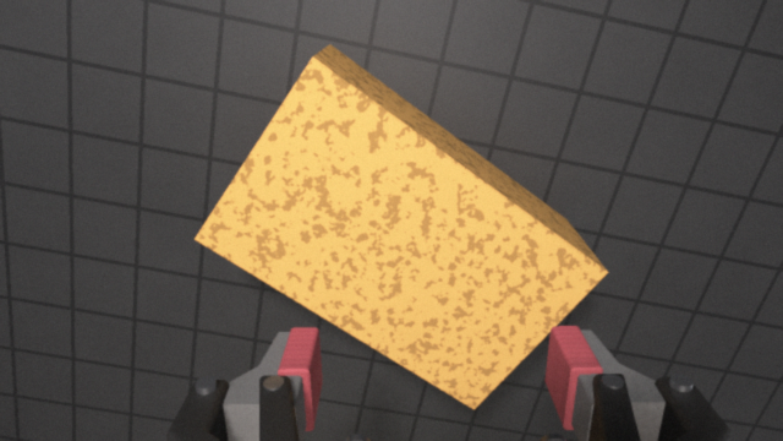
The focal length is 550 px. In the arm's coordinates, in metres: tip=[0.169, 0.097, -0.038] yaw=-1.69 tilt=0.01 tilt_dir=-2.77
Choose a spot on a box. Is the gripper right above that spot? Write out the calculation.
Box: pixel (399, 233)
Where the gripper would land: (422, 260)
Gap right in the image ≈ -0.008 m
Gap up in the image ≈ 0.011 m
Image right, in the arm's axes = (cos(yaw), sin(yaw)) = (cos(-1.69), sin(-1.69)) = (-0.119, -0.993)
Image up, in the arm's axes = (-sin(yaw), cos(yaw)) = (0.993, -0.119)
Move = gap right × image right + gap up × image up = -0.008 × (-0.119, -0.993) + 0.011 × (0.993, -0.119) = (0.012, 0.007) m
Target = tip + move = (0.169, 0.097) + (0.012, 0.007) = (0.181, 0.104) m
Distance to move = √(0.012² + 0.007²) = 0.014 m
Lined up (within 0.02 m)? 0.014 < 0.02, so yes
